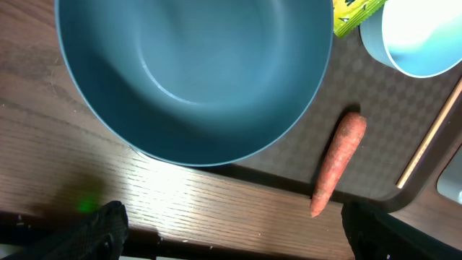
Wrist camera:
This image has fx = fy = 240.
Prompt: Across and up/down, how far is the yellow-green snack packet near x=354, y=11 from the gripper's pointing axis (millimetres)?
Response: It's 106 mm to the right and 76 mm up.

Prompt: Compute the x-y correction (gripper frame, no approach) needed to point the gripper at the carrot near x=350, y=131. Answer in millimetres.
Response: The sideways and vertical offset from the gripper's axis to the carrot near x=350, y=131 is 131 mm to the right and 43 mm down.

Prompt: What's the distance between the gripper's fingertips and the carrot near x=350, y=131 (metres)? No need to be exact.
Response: About 0.21 m.

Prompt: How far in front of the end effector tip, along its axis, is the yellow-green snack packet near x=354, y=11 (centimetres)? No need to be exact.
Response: That'd be 16 cm.

